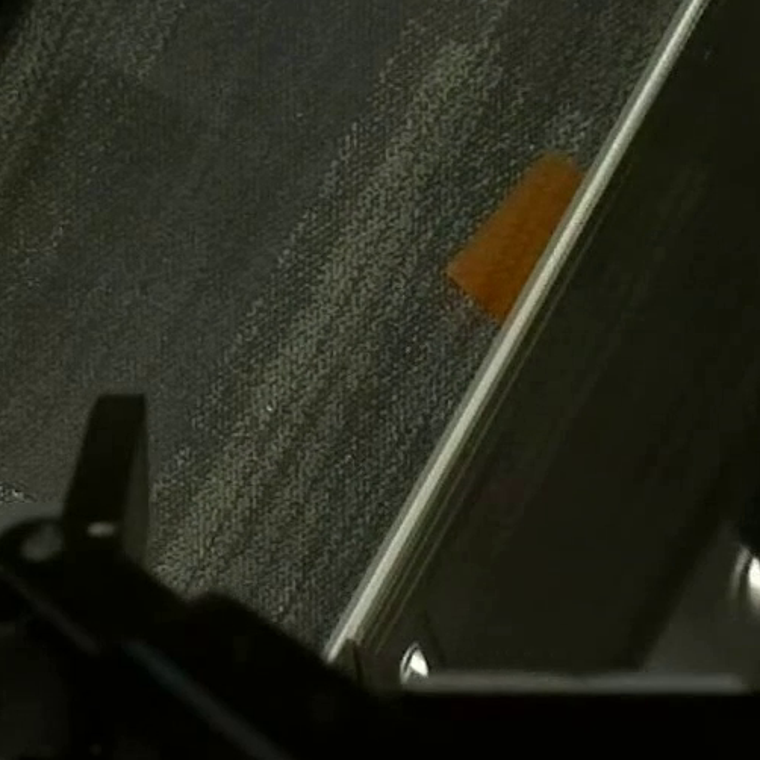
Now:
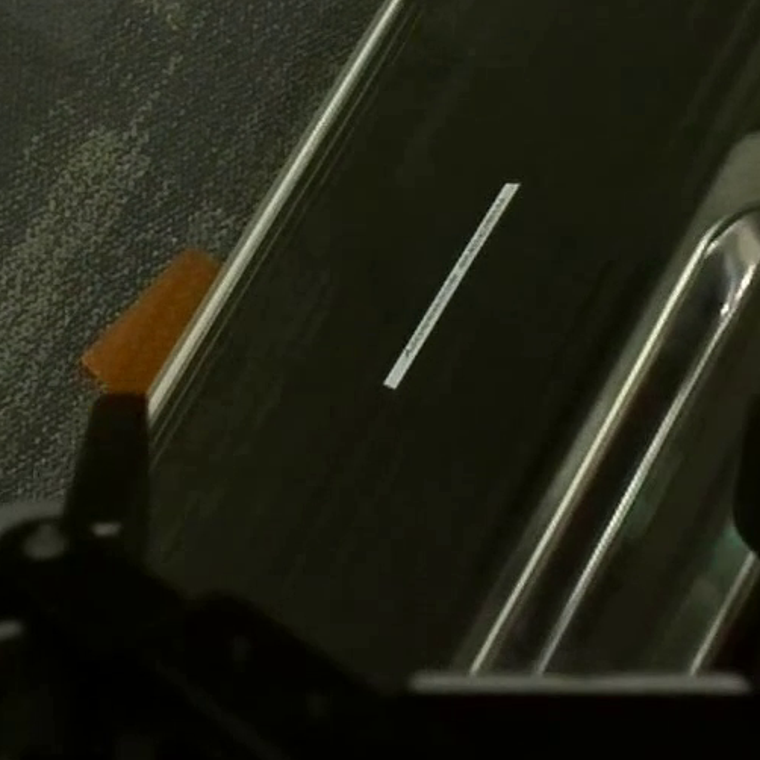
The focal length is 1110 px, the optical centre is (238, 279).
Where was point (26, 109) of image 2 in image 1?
[379, 33]
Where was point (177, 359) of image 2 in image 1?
[547, 266]
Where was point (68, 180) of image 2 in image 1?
[424, 98]
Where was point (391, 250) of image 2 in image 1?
out of view
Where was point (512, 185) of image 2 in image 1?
out of view
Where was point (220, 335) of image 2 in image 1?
[592, 237]
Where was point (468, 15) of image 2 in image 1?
out of view
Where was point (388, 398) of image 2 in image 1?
out of view
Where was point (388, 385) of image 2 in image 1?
out of view
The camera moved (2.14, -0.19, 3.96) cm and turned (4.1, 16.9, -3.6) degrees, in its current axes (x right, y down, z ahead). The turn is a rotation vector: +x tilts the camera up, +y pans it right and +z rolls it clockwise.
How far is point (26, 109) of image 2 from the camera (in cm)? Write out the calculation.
Same point in image 1: (379, 33)
Lens distortion: small
Corrected for the turn = (379, 33) rotated by (-4.1, -16.9, 3.6) degrees = (62, 114)
Shift in x = 62 - 26 = 36 px
Pixels from centre = 62 - 238 = -176 px
Depth = (focal length * move right - pixels from centre * move ahead) / shift = (1110 * 2.14 - (-176) * 3.96) / 36 = (2375.4 - (-696.96)) / 36 = 3072.36 / 36 = 85.3 cm
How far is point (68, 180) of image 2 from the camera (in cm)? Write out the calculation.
Same point in image 1: (424, 98)
Lens distortion: small
Corrected for the turn = (424, 98) rotated by (-4.1, -16.9, 3.6) degrees = (102, 182)
Shift in x = 102 - 68 = 34 px
Pixels from centre = 102 - 238 = -136 px
Depth = (focal length * move right - pixels from centre * move ahead) / shift = (1110 * 2.14 - (-136) * 3.96) / 34 = (2375.4 - (-538.56)) / 34 = 2913.96 / 34 = 85.7 cm
